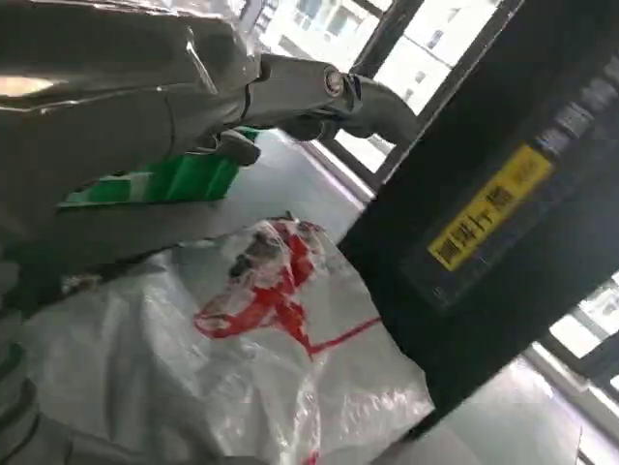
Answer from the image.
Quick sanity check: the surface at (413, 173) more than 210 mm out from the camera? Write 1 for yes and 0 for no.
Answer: 1
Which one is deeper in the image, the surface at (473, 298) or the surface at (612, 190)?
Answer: My answer is the surface at (473, 298).
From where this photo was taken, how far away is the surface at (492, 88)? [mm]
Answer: Its depth is about 265 mm.
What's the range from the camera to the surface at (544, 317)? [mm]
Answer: 260 mm, roughly.
